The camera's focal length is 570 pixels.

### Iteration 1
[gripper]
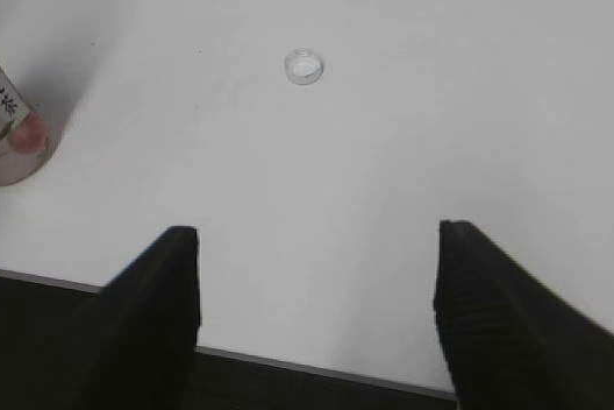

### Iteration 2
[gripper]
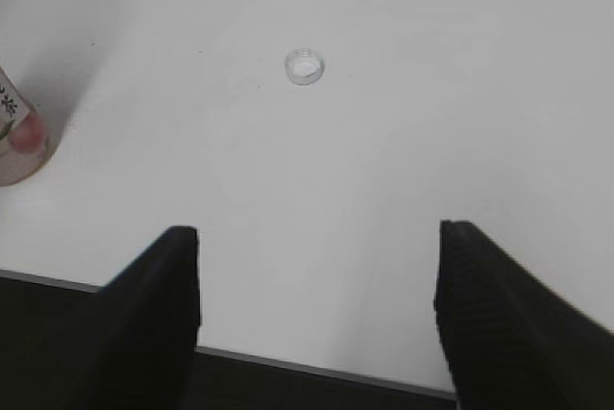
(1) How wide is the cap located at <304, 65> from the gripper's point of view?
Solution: 32 mm
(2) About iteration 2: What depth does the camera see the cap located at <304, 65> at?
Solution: 470 mm
